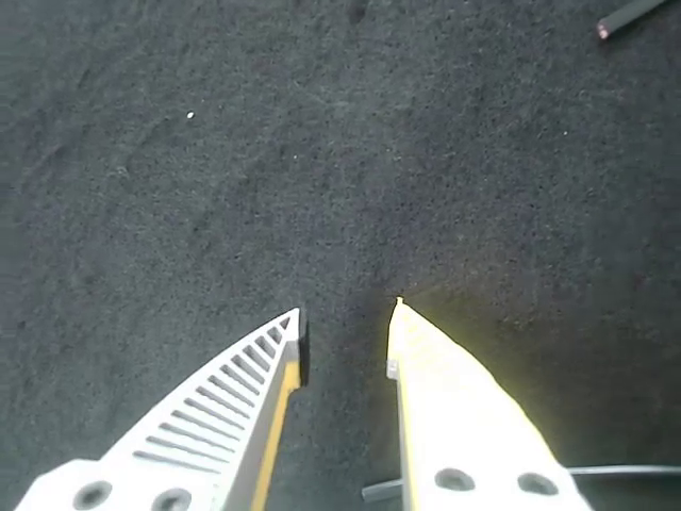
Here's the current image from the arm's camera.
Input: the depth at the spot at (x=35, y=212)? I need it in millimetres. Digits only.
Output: 169
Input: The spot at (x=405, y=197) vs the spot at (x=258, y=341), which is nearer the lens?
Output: spot at (x=258, y=341)
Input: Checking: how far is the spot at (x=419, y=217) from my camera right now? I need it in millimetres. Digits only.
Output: 143
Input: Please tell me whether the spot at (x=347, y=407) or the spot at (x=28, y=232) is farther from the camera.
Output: spot at (x=28, y=232)
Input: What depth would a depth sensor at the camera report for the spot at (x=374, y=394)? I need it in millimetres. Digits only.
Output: 142
